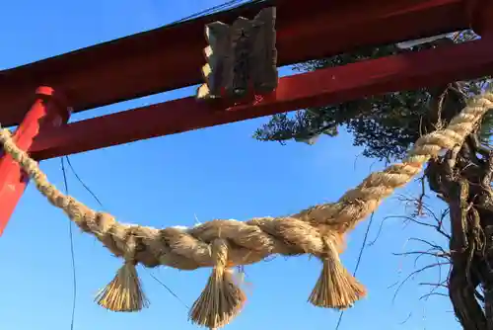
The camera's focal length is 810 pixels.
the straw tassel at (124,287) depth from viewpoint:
4.4 m
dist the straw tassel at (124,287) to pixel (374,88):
2.1 m
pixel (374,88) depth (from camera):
5.3 m
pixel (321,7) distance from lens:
5.8 m
